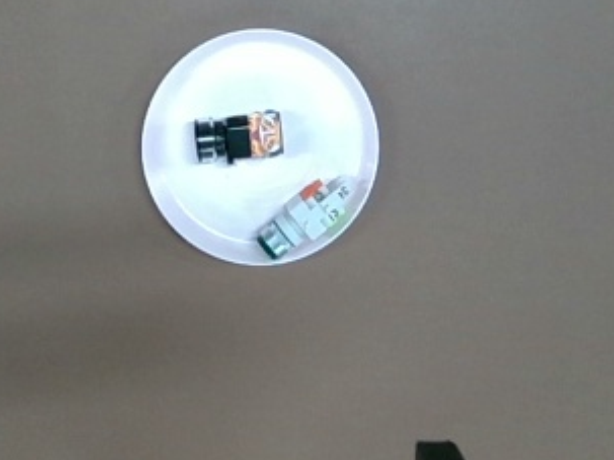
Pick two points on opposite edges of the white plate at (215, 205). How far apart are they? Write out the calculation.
Actual size ≈ 18.4 cm
Edges: (260, 29), (260, 264)
Size in pixels = 264 - 29 = 235 px
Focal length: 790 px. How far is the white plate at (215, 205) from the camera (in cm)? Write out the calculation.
Distance = focal length * actual size / size in pixels = 790 * 18.4 / 235 = 61.9 cm
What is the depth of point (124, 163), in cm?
63.0
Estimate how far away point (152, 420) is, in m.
0.653
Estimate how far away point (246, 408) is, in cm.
65.2
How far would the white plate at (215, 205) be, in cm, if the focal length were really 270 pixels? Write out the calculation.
Distance = focal length * actual size / size in pixels = 270 * 18.4 / 235 = 21.1 cm
